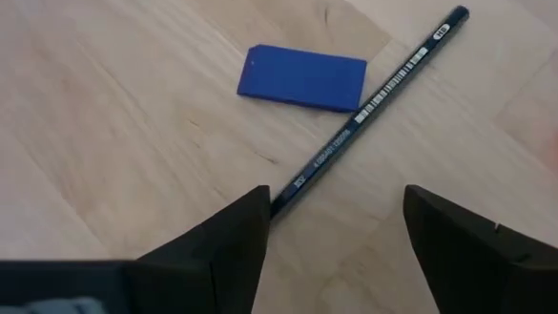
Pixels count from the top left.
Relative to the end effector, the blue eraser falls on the left.
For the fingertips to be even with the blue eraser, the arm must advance 2.7cm.
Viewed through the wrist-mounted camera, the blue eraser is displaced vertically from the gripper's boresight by 3.8cm up.
